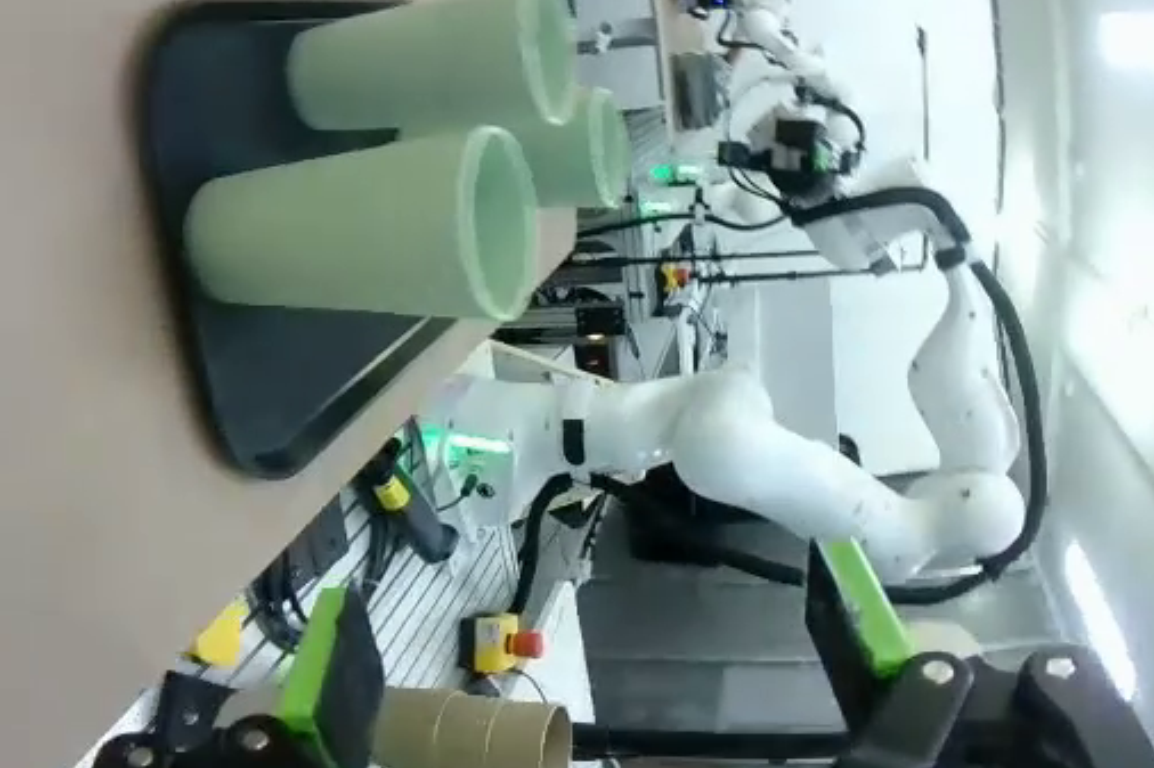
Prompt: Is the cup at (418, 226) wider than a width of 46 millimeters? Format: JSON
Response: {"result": true}

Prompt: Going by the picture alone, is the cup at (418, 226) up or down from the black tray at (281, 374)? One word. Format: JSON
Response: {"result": "up"}

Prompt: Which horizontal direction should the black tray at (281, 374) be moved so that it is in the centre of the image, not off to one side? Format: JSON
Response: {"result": "right"}

